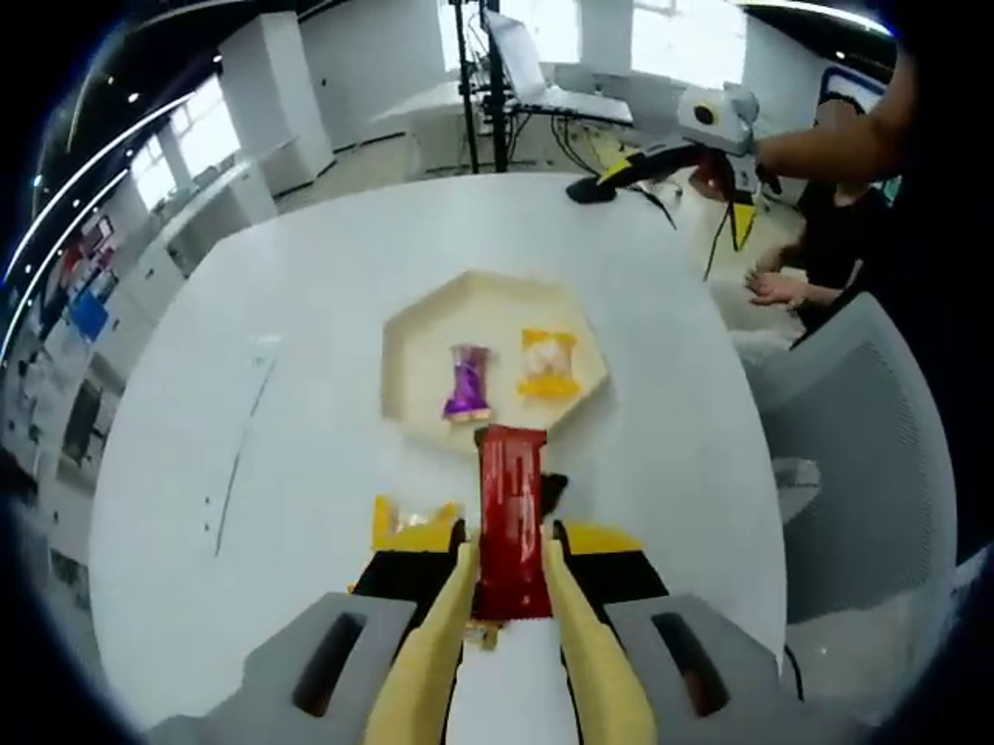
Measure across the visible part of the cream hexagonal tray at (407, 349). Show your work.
Actual span ≈ 20.2 cm
Opposite edges: (381, 387), (590, 326)
Span in pixels = √((590 - 381)² + (387 - 326)²) = 218 px
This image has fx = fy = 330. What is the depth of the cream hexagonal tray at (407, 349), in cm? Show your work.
Distance from the camera = focal length × actual span / span in pixels = 330 × 20.2 / 218 = 30.6 cm
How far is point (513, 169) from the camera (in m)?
2.246
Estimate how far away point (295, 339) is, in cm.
36.8
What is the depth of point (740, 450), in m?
0.251
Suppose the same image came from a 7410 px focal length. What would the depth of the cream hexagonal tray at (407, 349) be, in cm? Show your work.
Distance from the camera = focal length × actual span / span in pixels = 7410 × 20.2 / 218 = 686.6 cm
